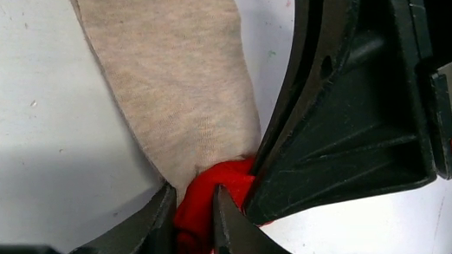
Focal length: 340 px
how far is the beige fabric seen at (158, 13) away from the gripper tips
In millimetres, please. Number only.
82

